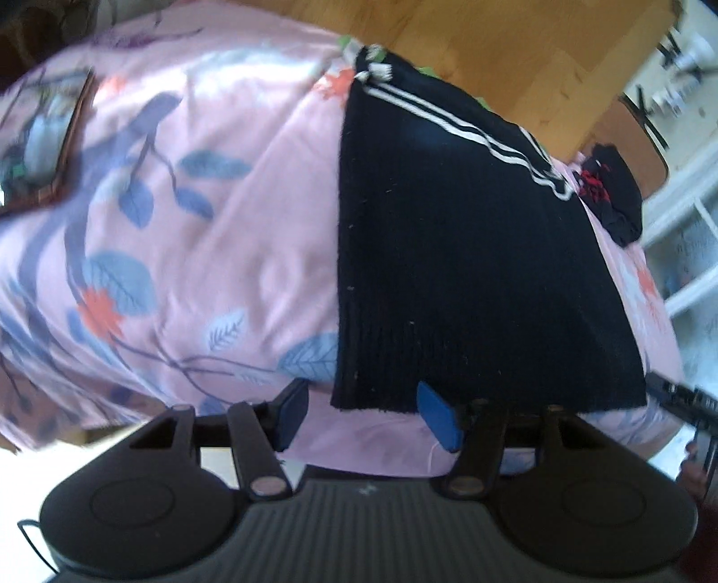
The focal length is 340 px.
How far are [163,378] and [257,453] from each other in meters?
0.09

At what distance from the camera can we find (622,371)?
24.8cm

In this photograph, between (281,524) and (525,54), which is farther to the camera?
(525,54)

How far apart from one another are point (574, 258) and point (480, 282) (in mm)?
177

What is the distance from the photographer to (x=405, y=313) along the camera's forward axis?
6.79 inches

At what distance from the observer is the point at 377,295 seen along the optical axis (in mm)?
170

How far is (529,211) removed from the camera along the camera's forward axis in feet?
0.98

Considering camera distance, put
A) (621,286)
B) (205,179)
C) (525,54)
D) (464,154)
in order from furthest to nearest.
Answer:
(525,54), (621,286), (464,154), (205,179)

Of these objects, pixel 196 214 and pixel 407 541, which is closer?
pixel 407 541

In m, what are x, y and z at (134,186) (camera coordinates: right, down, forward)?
(-0.123, -0.065, 0.136)

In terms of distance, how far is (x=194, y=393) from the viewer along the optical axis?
140mm

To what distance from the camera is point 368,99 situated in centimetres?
27.8

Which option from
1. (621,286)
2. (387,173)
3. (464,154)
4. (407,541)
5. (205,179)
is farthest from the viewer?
(621,286)

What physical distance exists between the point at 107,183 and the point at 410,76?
0.37m

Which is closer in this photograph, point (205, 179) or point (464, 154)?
point (205, 179)

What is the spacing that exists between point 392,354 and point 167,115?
210 millimetres

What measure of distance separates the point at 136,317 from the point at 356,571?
0.13 metres

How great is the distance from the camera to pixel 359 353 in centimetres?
15.1

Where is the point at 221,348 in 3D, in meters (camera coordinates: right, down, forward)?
(-0.064, 0.017, 0.135)

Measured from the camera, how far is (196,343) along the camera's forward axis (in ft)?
0.43

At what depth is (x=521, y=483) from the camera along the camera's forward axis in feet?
0.18

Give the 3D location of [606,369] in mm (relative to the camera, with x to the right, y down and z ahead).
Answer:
(208, 52, 235)

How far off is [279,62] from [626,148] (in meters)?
0.75
